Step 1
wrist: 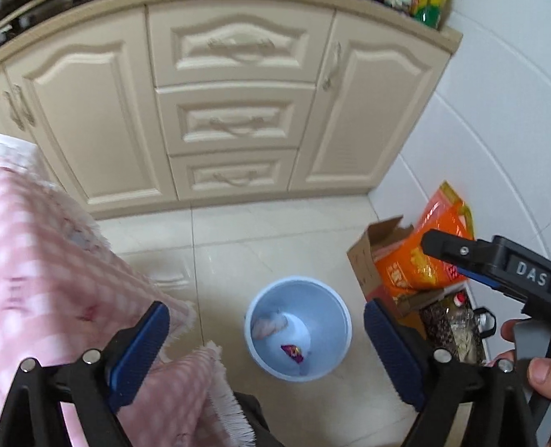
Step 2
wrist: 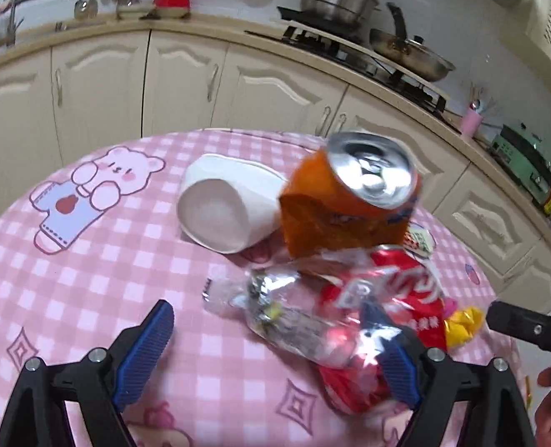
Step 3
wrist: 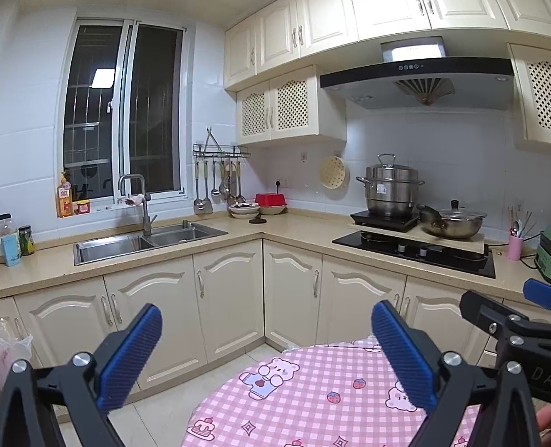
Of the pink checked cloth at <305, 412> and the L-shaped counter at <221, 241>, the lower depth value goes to the pink checked cloth.
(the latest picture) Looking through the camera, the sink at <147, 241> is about 49.0 in away.
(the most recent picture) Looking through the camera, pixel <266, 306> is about 58.9 in away.
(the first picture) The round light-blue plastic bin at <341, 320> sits 23.1 in from the camera.
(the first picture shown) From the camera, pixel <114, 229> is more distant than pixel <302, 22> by 16.8 in.
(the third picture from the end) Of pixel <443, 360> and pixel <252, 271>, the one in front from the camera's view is pixel <443, 360>.
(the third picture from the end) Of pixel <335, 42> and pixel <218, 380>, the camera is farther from pixel <335, 42>.
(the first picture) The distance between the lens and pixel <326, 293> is 23.7 in.
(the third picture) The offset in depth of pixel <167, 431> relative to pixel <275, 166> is -49.6 in.
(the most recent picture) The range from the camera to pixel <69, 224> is 45.3 in.
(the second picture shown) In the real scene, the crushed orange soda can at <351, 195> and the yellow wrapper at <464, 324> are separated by 5.7 in, point to point.
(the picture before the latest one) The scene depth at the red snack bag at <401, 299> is 5.2 in.
